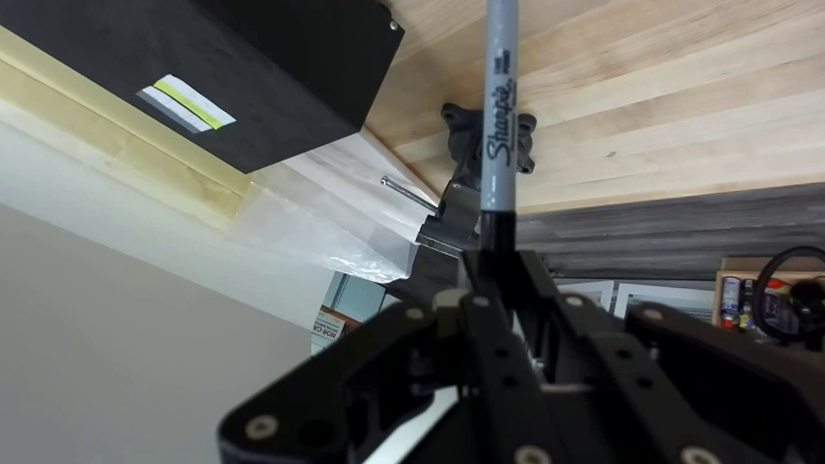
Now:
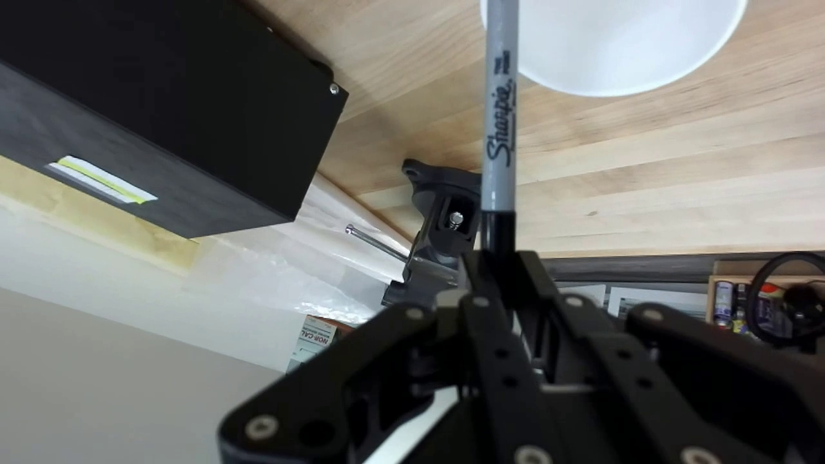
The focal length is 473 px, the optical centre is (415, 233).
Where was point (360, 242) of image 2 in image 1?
[393, 195]
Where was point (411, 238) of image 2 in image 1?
[439, 193]
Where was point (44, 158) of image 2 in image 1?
[140, 83]
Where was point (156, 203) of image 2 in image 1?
[231, 127]
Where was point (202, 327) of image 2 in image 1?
[239, 280]
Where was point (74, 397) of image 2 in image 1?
[123, 335]
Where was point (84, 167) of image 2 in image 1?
[176, 88]
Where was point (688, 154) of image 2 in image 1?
[698, 85]
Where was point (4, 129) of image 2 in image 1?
[117, 49]
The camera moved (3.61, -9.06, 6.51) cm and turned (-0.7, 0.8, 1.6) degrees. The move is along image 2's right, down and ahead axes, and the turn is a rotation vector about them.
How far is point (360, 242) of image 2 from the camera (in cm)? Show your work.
In image 1: (393, 195)
Lens distortion: small
With the camera's turn undone = (393, 195) rotated by (0.7, -0.8, -1.6) degrees = (385, 190)
Parallax in y = 190 - 242 = -52 px
Pixels from centre = 190 - 233 = -43 px
Depth = (focal length × move down - pixels from centre × move ahead) / parallax = (473 × (-9.06) - (-43) × 6.51) / (-52) = (-4285.38 - (-279.93)) / (-52) = -4005.45 / (-52) = 77.0 cm
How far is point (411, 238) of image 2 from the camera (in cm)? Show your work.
In image 1: (439, 193)
Lens distortion: small
With the camera's turn undone = (439, 193) rotated by (0.7, -0.8, -1.6) degrees = (431, 187)
Parallax in y = 187 - 238 = -51 px
Pixels from centre = 187 - 233 = -46 px
Depth = (focal length × move down - pixels from centre × move ahead) / parallax = (473 × (-9.06) - (-46) × 6.51) / (-51) = (-4285.38 - (-299.46)) / (-51) = -3985.92 / (-51) = 78.2 cm
